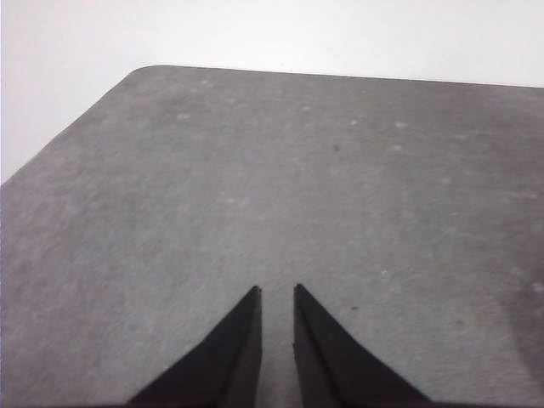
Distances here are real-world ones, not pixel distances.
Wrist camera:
### Q: distance between pixel 120,279 and pixel 429,96?
55.8 cm

### Please determine how far apart pixel 381,53 and pixel 17,18 are.
63.3 cm

### If I drew a straight line from pixel 42,161 to pixel 289,342, how long would it be?
35.4 cm

